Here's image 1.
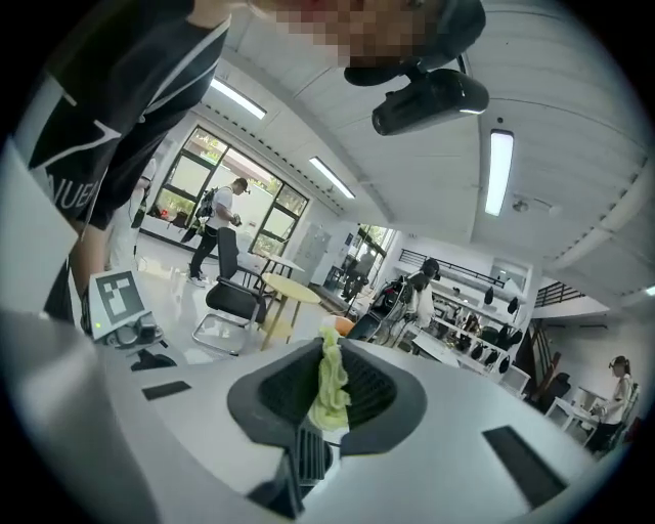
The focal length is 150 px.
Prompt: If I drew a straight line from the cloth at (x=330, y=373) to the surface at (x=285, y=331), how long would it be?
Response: 1.62 m.

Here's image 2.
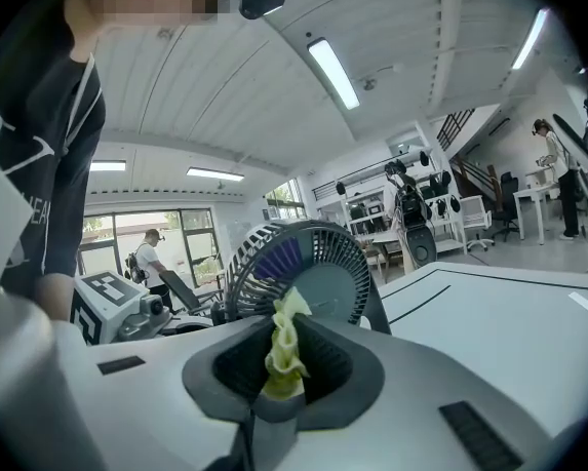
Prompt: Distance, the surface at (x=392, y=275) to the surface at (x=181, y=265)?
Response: 4.55 m.

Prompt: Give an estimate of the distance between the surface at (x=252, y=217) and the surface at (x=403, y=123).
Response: 4.95 m.

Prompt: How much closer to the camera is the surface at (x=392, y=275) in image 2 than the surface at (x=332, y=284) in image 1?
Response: 3.09 m.

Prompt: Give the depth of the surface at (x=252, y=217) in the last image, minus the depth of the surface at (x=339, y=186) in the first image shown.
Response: 2.47 m.

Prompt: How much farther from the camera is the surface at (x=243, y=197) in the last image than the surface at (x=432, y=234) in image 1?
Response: 1.97 m.

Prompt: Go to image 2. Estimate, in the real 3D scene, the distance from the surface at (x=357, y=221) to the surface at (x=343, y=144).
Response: 1.92 m.

